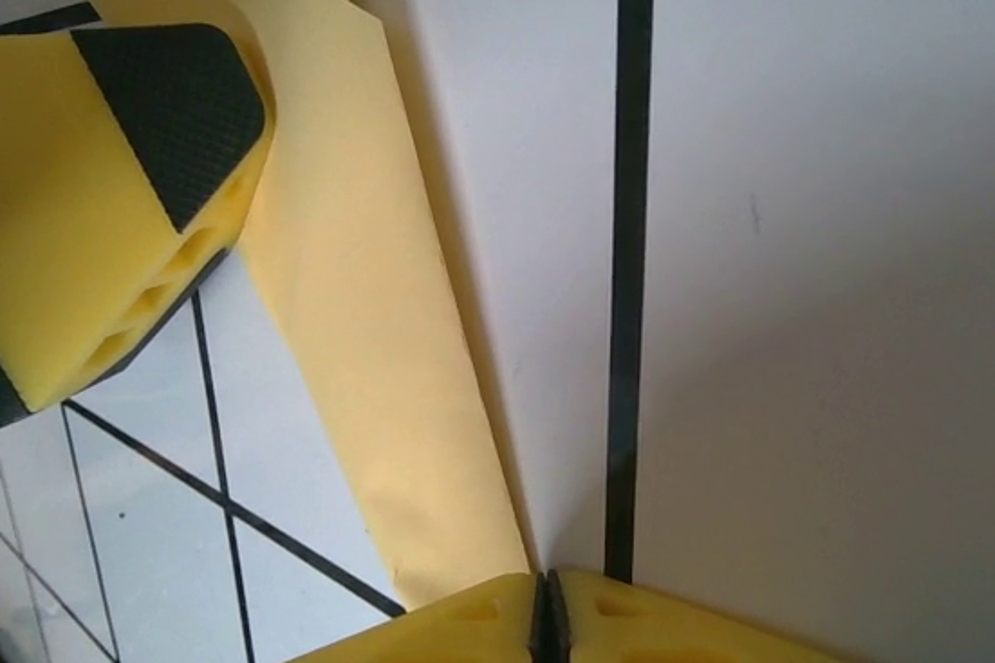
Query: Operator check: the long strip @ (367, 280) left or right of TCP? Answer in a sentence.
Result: Horizontally, the long strip @ (367, 280) is offset from the gripper to the left.
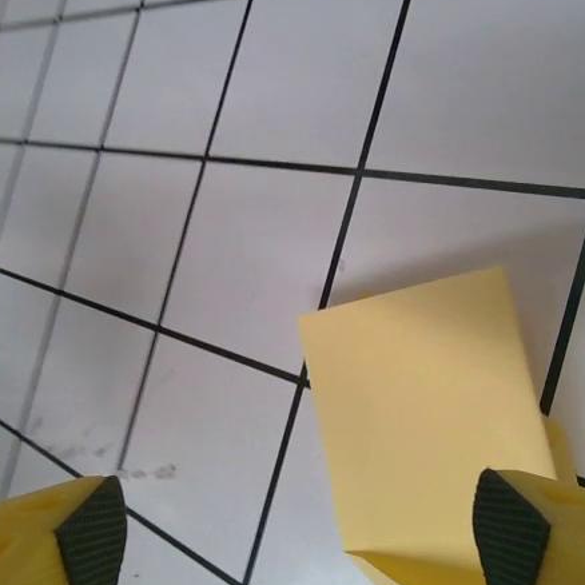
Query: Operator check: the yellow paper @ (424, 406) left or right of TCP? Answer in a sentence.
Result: Horizontally, the yellow paper @ (424, 406) is offset from the gripper to the right.
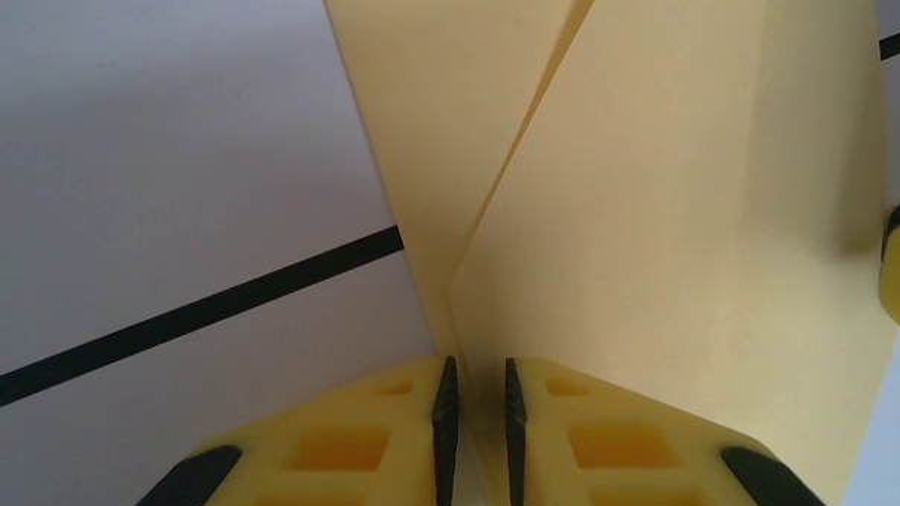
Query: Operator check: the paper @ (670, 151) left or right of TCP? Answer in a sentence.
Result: Horizontally, the paper @ (670, 151) is offset from the gripper to the right.
